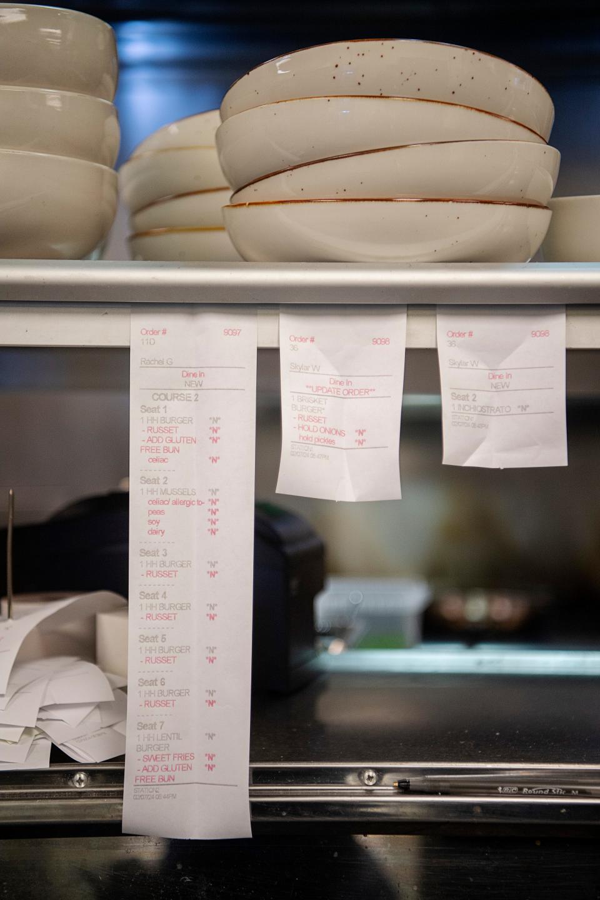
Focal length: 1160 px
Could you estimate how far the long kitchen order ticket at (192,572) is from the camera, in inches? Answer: 29.0
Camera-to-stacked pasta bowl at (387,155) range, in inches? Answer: 27.8
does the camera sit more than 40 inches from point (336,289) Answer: no
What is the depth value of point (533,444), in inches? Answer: 29.4
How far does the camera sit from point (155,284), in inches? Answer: 27.8
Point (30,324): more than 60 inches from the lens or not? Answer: no
